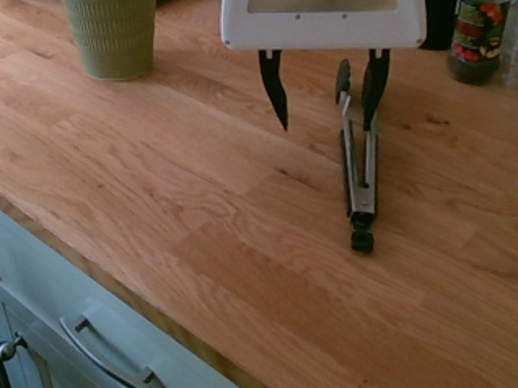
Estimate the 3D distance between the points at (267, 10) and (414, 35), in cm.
14.1
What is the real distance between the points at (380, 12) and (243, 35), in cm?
13.4
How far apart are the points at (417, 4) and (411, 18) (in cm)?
1.7
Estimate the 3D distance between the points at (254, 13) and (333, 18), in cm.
7.5
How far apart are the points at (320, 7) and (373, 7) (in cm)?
5.0
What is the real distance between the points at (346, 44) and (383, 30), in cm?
3.8
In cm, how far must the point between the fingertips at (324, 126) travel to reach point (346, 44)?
10.5
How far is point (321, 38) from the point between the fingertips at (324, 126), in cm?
11.0
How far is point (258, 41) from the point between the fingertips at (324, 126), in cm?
12.4
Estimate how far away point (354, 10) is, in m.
0.602
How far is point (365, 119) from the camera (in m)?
0.664
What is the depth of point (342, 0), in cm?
60.2
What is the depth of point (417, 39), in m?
0.607
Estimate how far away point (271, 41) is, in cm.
62.9
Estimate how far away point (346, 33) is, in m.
0.614
